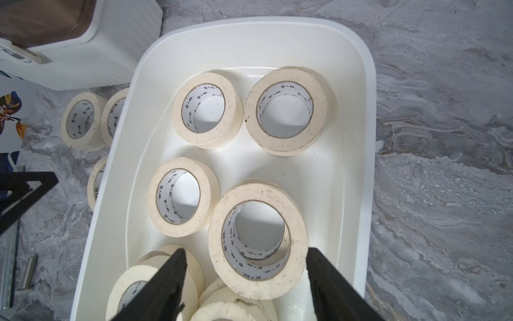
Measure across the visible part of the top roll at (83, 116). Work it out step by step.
Physical size ≈ 12.3 cm
Edges: (82, 150), (84, 92)
Size in pixels = sqrt((84 - 82)^2 + (150 - 92)^2) = 58 px
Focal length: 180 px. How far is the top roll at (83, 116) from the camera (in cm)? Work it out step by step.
Distance from the camera = focal length * physical size / size in pixels = 180 * 12.3 / 58 = 38.2 cm
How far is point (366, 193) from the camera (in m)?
0.17
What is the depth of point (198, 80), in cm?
31.0
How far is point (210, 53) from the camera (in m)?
0.30
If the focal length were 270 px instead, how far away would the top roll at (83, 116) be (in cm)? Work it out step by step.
Distance from the camera = focal length * physical size / size in pixels = 270 * 12.3 / 58 = 57.3 cm
